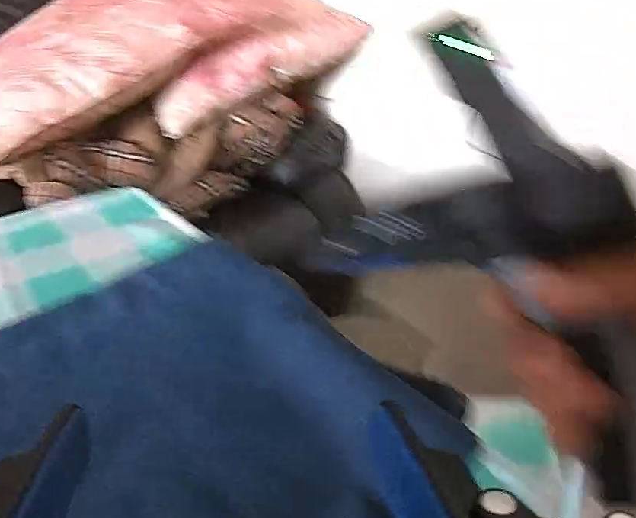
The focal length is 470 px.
Input: Would you say point (503, 313) lies more than 40 centimeters from where the camera is?
A: No B: Yes
Output: A
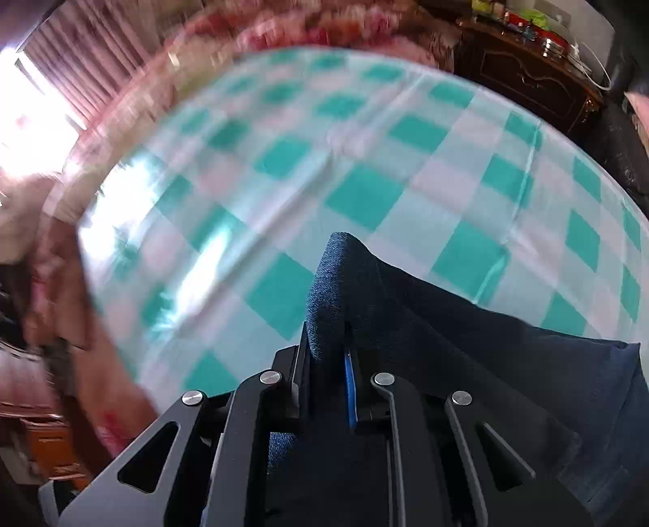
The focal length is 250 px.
Input: Would you say point (456, 220) lies more than 10 centimeters from where the camera is?
A: No B: Yes
Output: B
